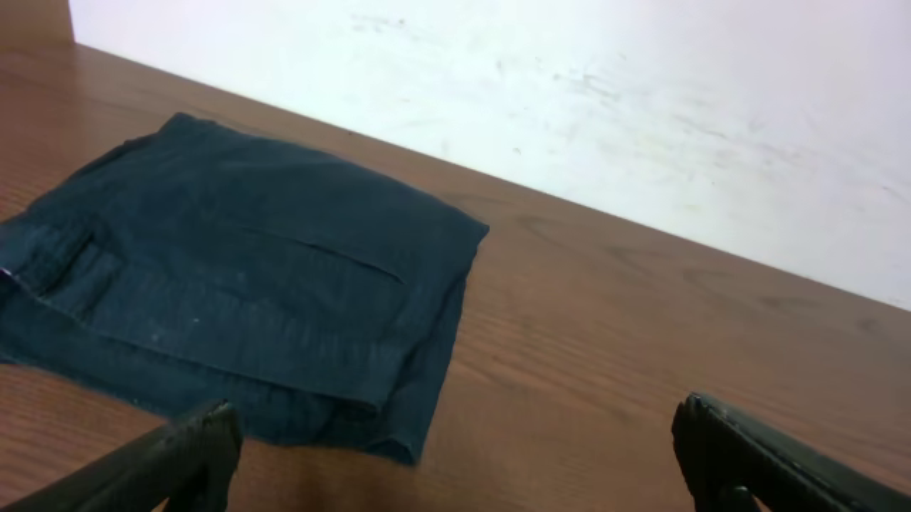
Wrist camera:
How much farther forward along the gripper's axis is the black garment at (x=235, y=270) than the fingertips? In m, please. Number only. 0.169
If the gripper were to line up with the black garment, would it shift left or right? left
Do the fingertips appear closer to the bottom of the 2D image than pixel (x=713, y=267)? yes
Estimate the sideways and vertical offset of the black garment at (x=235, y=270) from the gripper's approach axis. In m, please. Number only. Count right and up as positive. (-0.131, -0.055)
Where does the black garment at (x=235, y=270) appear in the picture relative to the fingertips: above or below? above
